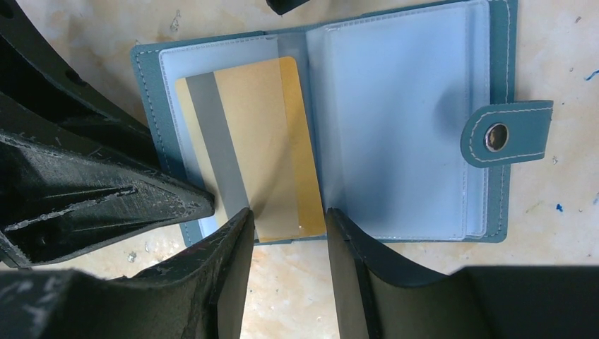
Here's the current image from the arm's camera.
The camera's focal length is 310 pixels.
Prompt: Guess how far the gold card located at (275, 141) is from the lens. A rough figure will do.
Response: 14cm.

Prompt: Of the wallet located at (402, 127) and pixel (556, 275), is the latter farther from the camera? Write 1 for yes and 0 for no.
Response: 0

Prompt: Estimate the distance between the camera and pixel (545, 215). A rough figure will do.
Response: 13cm.

